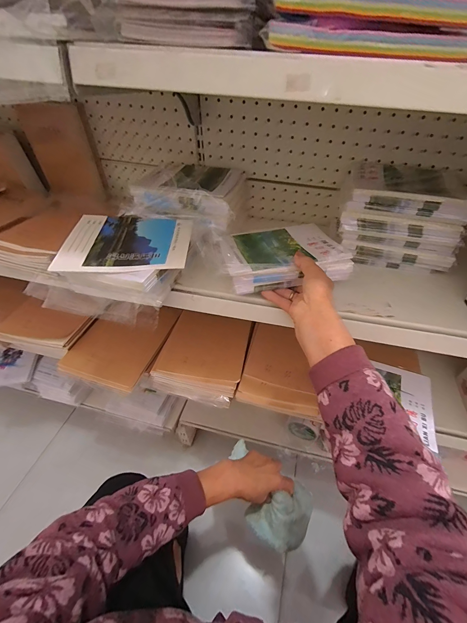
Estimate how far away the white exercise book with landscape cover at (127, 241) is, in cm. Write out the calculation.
Endpoints: (62, 245), (189, 244)
Physical span: about 20.8 cm
Span in pixels = sqrt((189 - 62)^2 + (245 - 244)^2) = 127 px
Focal length: about 270 px
Distance = focal length * physical span / span in pixels = 270 * 20.8 / 127 = 44.2 cm
